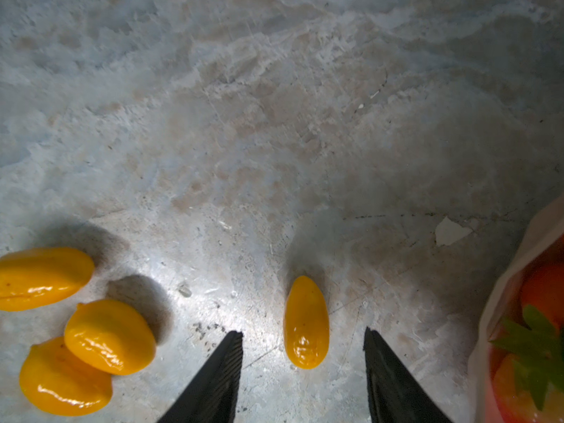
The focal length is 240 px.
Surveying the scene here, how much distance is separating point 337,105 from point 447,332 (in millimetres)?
134

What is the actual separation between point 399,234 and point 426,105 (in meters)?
0.06

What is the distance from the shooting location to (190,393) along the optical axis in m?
0.07

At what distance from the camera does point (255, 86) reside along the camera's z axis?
11.2 cm

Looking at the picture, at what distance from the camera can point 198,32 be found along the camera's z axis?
0.11m

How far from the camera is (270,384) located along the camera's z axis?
0.14 metres

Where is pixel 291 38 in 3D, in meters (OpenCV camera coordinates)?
(0.005, -0.075, 0.109)

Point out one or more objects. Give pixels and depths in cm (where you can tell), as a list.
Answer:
- fruit bowl (509, 270)
- lone kumquat (306, 322): 10.7 cm

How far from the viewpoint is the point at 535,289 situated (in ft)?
0.34

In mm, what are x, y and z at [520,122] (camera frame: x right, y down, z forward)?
(125, -44, 114)

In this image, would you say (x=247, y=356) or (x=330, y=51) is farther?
(x=247, y=356)

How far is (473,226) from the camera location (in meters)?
0.12

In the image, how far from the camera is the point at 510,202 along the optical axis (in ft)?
0.40

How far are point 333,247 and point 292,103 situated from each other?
0.07m

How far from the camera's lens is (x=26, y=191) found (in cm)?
11.9

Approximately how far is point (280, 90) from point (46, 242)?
130mm

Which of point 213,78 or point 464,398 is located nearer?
point 213,78
